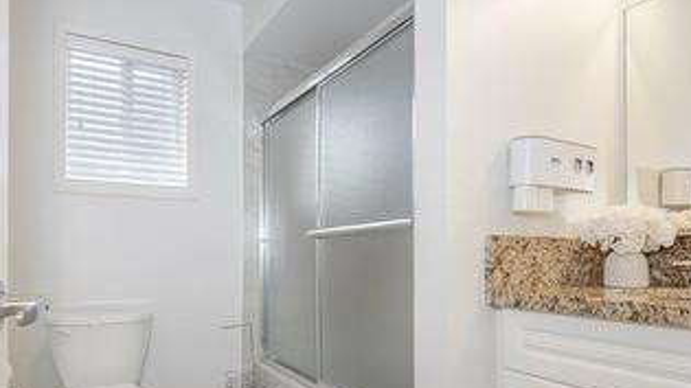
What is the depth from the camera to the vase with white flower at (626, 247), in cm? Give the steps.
Edge pixels: (575, 230), (677, 230)
Real span across the view ~ 31.1 cm
Apparent span = 677 - 575 = 102 px
Focal length ~ 470 px
Depth = focal length * real span / apparent span = 470 * 31.1 / 102 = 143.3 cm
